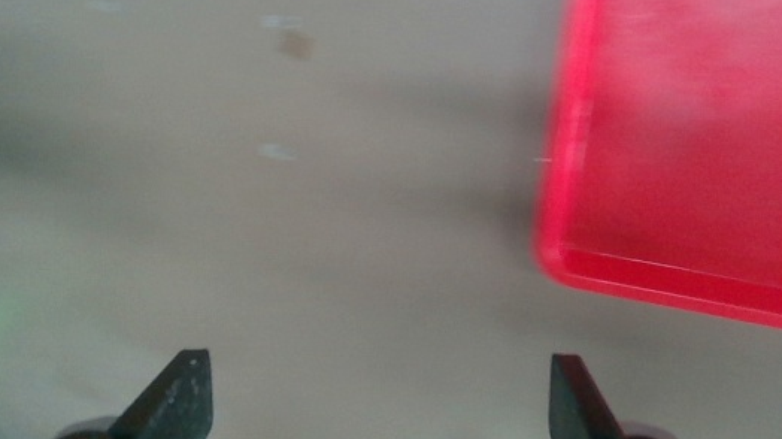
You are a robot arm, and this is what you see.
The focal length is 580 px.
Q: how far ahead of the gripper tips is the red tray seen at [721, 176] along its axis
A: 32.0 centimetres or so.
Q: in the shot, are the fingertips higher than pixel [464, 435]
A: Yes.
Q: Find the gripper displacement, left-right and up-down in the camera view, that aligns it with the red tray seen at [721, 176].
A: It needs 26.4 centimetres to the right and 0.5 centimetres up.
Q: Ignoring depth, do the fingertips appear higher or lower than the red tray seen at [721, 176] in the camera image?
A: In the camera image, the fingertips appear lower than the red tray seen at [721, 176].
